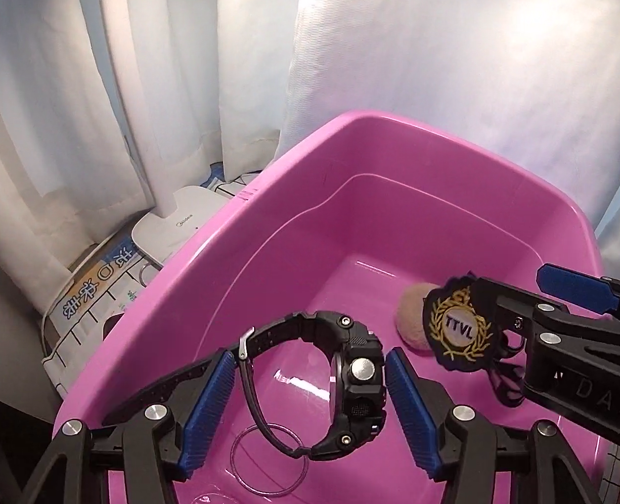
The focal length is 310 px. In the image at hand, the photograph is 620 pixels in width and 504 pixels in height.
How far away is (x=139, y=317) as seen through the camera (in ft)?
0.402

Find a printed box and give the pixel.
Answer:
(98,292)

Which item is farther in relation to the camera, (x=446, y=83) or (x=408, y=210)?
(x=408, y=210)

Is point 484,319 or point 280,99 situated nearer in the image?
point 484,319

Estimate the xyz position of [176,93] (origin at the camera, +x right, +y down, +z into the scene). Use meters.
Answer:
(-0.181, -0.221, 0.348)

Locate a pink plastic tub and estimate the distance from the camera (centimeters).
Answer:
(192, 286), 14.6 centimeters

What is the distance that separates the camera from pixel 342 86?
0.231 metres

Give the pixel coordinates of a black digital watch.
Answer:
(350, 386)

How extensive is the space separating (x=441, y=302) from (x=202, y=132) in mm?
412

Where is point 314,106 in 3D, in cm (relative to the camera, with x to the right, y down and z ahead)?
(0.3, -12.4, 23.7)

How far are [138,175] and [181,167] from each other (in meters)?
0.082

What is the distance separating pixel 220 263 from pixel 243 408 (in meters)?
0.164

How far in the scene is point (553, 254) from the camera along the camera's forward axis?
0.208 m

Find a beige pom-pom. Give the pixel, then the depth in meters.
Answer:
(413,310), 0.293 meters

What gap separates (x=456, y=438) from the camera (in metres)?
0.063

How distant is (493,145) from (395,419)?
279 mm

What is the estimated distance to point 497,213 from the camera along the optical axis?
0.248 m

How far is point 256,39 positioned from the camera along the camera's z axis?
0.297m

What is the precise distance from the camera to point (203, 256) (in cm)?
14.7

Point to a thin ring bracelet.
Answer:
[267,459]

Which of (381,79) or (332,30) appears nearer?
(332,30)

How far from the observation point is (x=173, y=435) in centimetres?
6.5
